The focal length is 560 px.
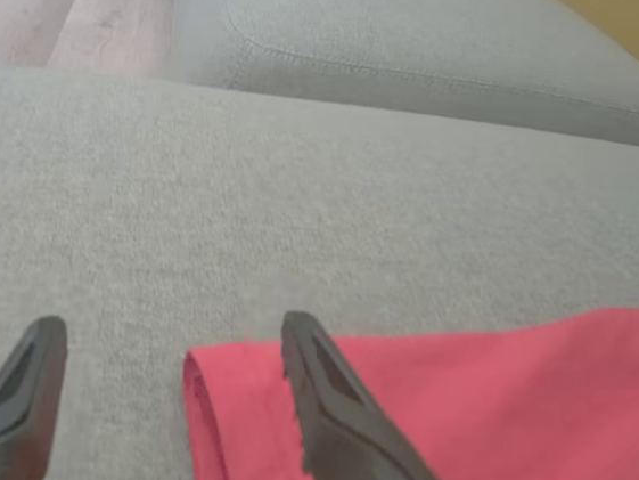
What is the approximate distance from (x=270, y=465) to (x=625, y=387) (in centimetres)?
14.3

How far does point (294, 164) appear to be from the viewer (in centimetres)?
30.4

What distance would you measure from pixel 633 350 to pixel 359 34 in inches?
18.26

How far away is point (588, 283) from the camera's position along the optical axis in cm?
28.4

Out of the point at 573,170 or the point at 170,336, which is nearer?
the point at 170,336

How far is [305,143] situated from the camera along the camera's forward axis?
0.329m

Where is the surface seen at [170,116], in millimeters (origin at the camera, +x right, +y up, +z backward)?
(-85, 71, -316)

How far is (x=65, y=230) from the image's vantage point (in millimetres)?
213

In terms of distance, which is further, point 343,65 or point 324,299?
point 343,65

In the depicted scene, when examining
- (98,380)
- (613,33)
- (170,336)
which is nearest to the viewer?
(98,380)

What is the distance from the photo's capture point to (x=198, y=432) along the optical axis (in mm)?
161

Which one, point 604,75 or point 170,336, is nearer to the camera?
point 170,336

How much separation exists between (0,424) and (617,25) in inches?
40.40

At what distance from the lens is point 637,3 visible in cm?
90.4

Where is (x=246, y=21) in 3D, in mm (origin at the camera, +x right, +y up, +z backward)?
(-78, 232, -609)

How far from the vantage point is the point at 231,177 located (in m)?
0.276

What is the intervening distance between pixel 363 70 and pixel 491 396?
18.23 inches

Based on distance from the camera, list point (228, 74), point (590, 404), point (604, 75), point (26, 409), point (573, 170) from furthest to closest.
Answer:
1. point (604, 75)
2. point (228, 74)
3. point (573, 170)
4. point (590, 404)
5. point (26, 409)

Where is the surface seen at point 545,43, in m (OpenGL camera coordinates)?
(0.243, 0.217, -0.718)

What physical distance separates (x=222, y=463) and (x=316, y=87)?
49.6cm

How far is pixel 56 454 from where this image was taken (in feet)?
0.473

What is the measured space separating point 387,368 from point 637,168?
30.6cm

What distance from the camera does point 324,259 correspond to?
244 mm
